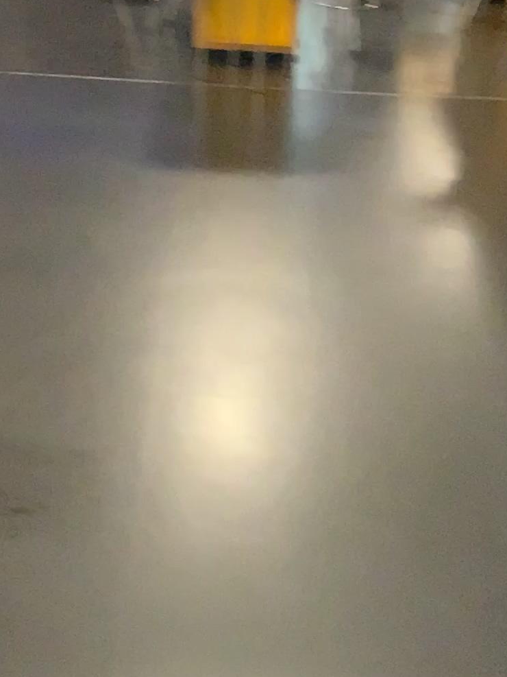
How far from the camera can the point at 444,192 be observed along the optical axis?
3.62 m

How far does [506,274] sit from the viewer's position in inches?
122

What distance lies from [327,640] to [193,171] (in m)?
2.11

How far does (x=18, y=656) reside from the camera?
1.81m

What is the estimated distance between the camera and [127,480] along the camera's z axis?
2212mm

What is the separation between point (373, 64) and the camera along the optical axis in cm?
484

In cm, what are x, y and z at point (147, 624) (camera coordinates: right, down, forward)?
(-18, 48, 188)

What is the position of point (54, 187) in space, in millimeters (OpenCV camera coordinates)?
(-632, -480, 3487)

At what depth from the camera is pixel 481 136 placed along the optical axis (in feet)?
13.5

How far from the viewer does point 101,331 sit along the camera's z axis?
2.72 metres

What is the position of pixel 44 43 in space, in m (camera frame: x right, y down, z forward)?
(-0.94, -1.32, 4.88)

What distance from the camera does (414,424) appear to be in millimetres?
2445

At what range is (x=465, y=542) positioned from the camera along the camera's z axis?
6.88ft

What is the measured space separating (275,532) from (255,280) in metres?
1.04

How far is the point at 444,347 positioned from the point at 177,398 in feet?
2.35
